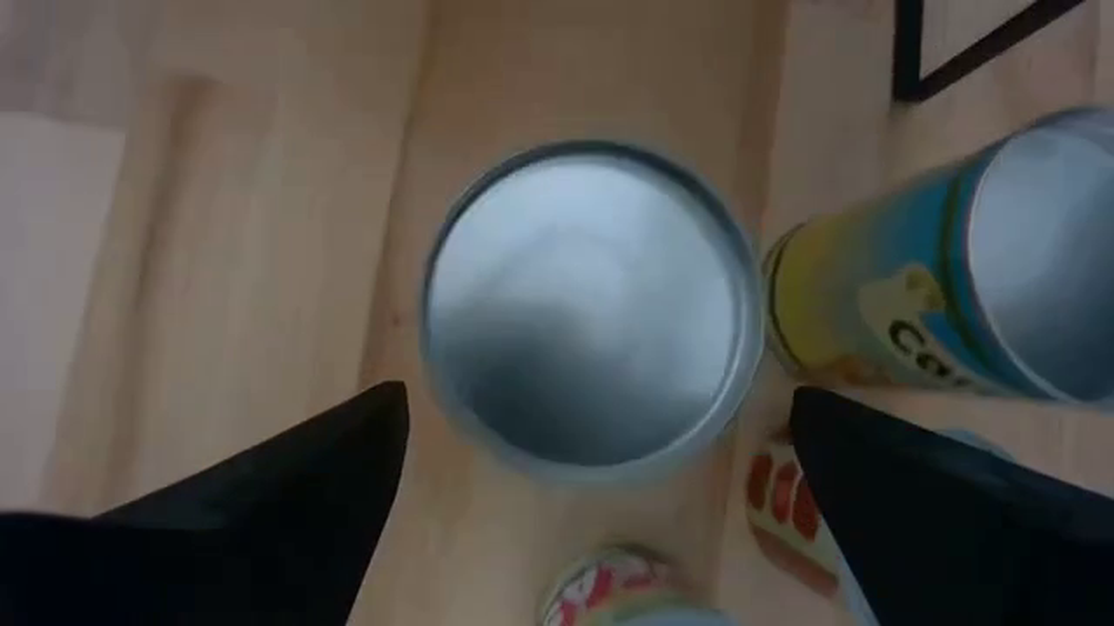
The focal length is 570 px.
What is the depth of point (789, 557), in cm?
18.7
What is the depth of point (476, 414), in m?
0.115
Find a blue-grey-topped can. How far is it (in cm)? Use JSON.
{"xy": [594, 294], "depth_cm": 12.1}
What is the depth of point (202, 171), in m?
0.196
